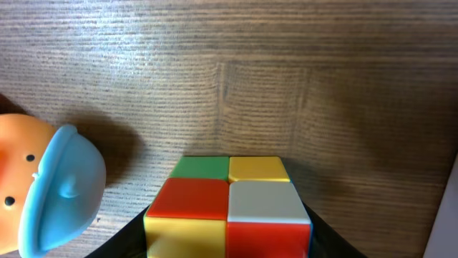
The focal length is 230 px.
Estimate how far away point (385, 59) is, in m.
0.100
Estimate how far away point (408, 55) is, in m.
0.099
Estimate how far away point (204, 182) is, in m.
0.087
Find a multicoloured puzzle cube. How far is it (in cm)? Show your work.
Location: (226, 211)
Endpoints: (149, 207), (303, 207)
Apparent size = 303 - 149 = 154 px
True size ≈ 4.8 cm
Depth = focal length · true size / apparent size = 230 · 4.8 / 154 = 7.2 cm
